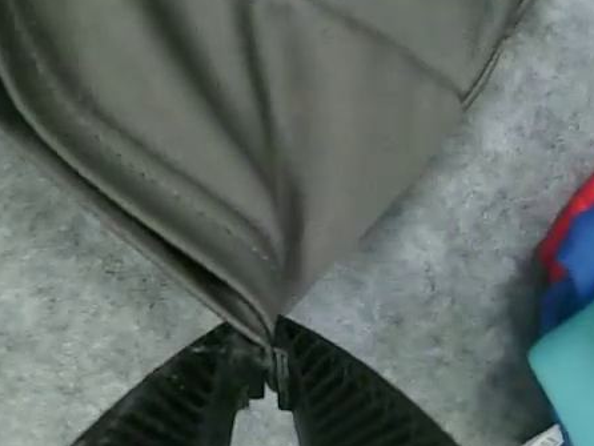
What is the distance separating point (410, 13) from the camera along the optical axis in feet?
0.595

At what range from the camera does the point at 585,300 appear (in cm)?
17.5

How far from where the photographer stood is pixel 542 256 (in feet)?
0.699

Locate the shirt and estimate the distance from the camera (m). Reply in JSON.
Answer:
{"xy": [288, 143], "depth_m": 0.179}

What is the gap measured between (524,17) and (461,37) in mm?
28

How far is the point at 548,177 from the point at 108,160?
0.144 metres

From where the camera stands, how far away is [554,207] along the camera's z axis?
0.211m

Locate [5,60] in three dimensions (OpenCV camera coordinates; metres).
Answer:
(-0.073, -0.040, 0.155)

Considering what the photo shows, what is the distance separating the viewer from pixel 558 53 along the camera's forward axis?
0.659ft

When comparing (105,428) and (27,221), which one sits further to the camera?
(27,221)

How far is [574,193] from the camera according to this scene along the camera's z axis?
211mm

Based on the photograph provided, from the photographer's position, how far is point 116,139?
167 mm

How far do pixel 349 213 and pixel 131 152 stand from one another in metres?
0.065

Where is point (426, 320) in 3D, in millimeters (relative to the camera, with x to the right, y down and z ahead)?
(45, 34, 209)

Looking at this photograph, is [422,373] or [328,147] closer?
[328,147]

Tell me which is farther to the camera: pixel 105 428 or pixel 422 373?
pixel 422 373

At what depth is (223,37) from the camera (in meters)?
0.173

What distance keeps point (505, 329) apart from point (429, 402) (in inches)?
1.50
